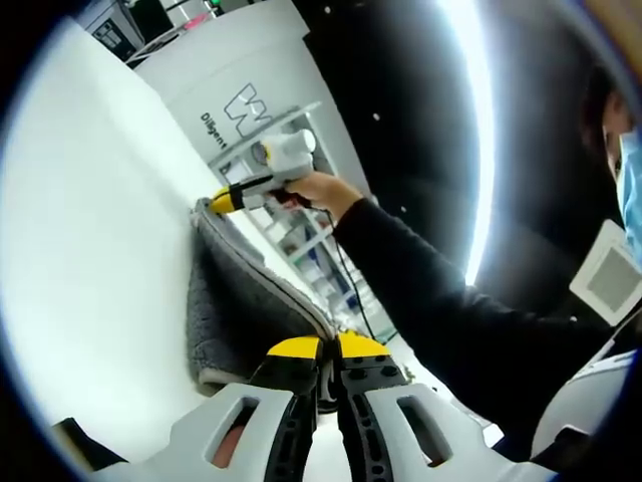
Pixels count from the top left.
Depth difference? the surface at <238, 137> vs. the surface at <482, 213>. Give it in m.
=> Approximately 0.4 m.
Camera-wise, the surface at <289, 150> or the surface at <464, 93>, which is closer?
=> The surface at <289, 150>.
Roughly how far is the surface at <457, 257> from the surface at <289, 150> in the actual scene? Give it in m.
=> Approximately 3.6 m.
